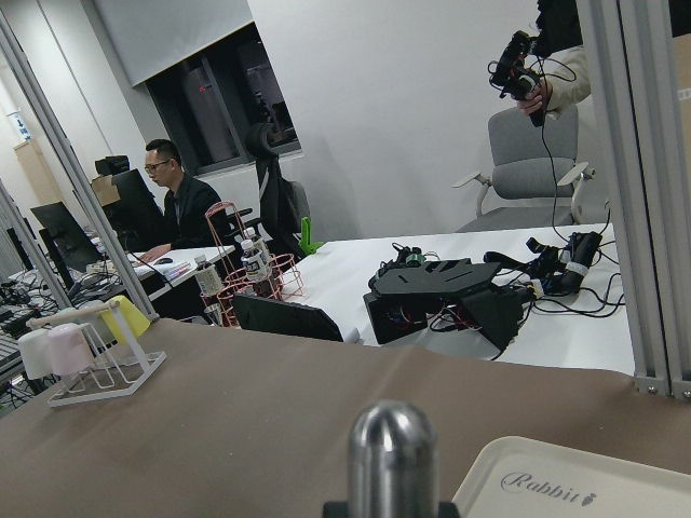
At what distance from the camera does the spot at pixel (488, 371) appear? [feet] 2.2 ft
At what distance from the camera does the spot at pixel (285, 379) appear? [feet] 2.8 ft
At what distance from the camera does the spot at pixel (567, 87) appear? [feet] 4.4 ft
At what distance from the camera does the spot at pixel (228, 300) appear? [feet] 4.3 ft
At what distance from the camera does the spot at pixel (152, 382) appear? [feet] 3.3 ft
